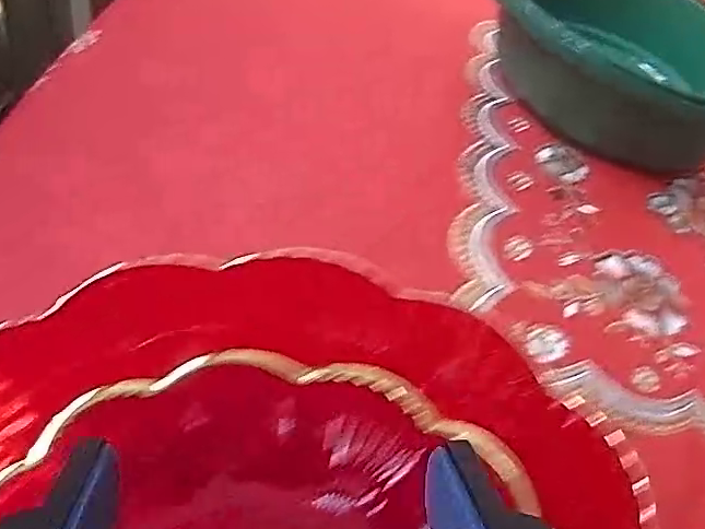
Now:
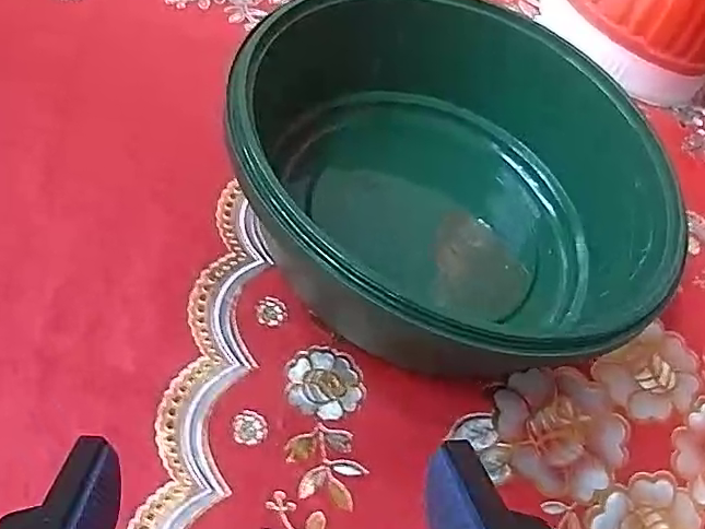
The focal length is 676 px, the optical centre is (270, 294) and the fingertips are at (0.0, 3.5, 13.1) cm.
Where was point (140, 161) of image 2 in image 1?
[407, 42]
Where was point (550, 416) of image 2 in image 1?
out of view
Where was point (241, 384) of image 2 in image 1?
[508, 157]
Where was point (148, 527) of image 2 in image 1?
[465, 226]
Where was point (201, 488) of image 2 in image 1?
[495, 208]
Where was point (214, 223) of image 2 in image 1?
[467, 77]
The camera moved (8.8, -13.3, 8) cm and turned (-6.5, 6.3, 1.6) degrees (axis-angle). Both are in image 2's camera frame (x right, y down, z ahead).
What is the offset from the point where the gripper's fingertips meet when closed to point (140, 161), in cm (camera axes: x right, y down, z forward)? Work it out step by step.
In image 1: (407, 42)
Lens distortion: too large to triangulate
Depth ~ 27.1 cm
Right of the camera ~ -5.4 cm
Down from the camera ~ -5.5 cm
From the fingertips = (right, down, depth) - fingertips = (-5.4, -5.5, 27.1) - (0.0, 3.5, 13.1) = (-5.4, -9.0, 14.0) cm
Is that point where the fingertips would close? no
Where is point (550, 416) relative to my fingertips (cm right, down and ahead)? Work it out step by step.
In image 1: out of view, so can't triangulate
Depth ~ 23.6 cm
Right of the camera ~ 10.5 cm
Down from the camera ~ 4.6 cm
From the fingertips = (right, down, depth) - fingertips = (10.5, 4.6, 23.6) - (0.0, 3.5, 13.1) = (10.5, 1.1, 10.5) cm
Is that point where the fingertips would close? no
